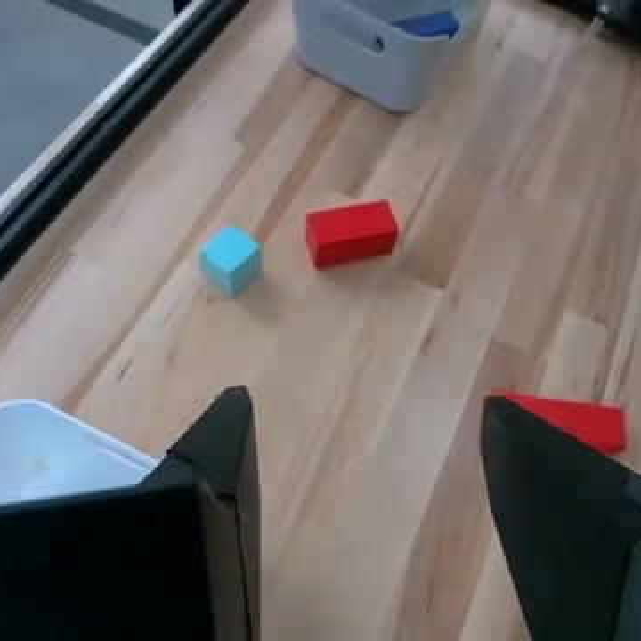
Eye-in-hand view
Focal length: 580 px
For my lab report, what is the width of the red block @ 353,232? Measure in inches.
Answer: Around 1.5 inches
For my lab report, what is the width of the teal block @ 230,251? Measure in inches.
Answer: Around 1.6 inches
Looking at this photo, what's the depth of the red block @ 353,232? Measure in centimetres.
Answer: Around 40.3 centimetres
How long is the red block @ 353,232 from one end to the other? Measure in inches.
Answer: Around 2.5 inches
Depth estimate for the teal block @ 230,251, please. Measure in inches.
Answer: Around 15.0 inches
